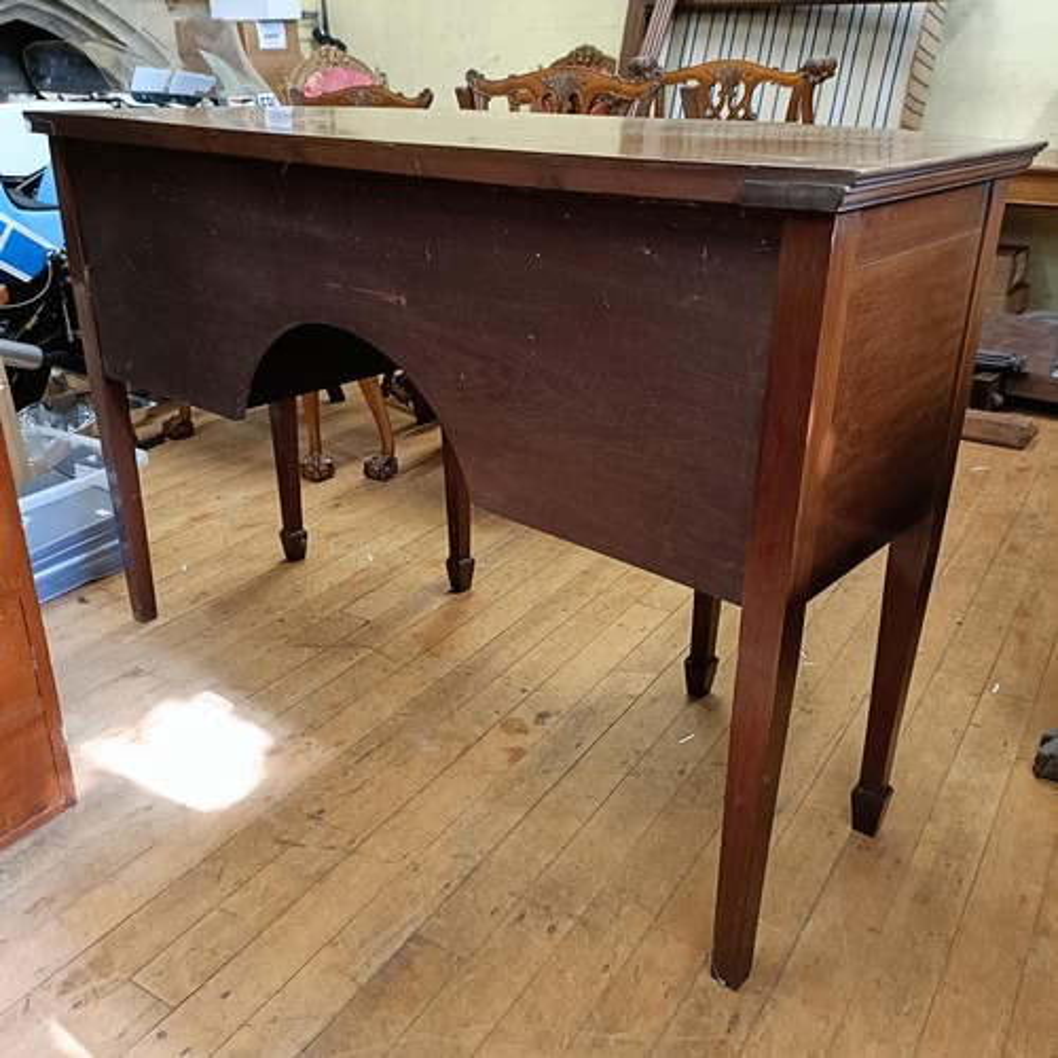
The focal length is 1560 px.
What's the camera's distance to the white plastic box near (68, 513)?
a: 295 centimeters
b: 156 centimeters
a: 295 centimeters
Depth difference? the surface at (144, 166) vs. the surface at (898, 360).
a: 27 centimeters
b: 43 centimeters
b: 43 centimeters
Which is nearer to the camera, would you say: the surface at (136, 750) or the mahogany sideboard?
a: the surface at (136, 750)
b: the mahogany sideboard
b: the mahogany sideboard
